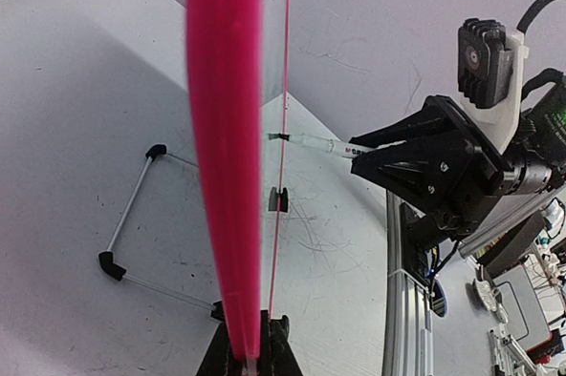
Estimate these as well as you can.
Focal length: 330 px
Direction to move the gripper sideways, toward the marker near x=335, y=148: right.
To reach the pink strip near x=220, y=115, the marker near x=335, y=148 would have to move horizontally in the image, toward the left.
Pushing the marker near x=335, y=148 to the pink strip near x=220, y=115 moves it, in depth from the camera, closer
